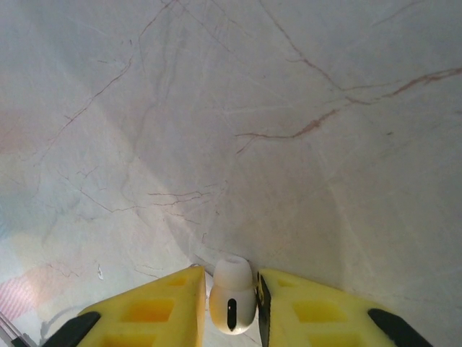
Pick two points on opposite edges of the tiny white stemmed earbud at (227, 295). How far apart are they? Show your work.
Real size ≈ 1.5 cm
Opposite edges: (210, 295), (255, 295)
Apparent size = 255 - 210 = 45 px
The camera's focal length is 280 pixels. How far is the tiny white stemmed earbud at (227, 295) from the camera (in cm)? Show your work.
Depth = focal length × real size / apparent size = 280 × 1.5 / 45 = 9.3 cm
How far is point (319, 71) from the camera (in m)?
0.07
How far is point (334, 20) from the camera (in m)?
0.06
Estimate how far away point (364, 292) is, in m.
0.07
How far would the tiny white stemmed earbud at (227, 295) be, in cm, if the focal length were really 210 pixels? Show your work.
Depth = focal length × real size / apparent size = 210 × 1.5 / 45 = 7.0 cm
